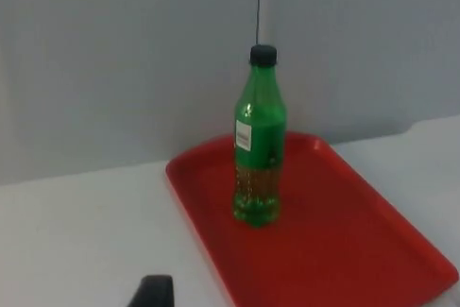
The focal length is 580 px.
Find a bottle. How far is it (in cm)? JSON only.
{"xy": [259, 134], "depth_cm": 65.6}
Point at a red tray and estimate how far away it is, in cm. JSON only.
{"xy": [341, 263], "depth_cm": 67.7}
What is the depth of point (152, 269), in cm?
67.4
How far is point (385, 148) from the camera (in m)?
0.89
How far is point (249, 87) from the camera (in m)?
0.65
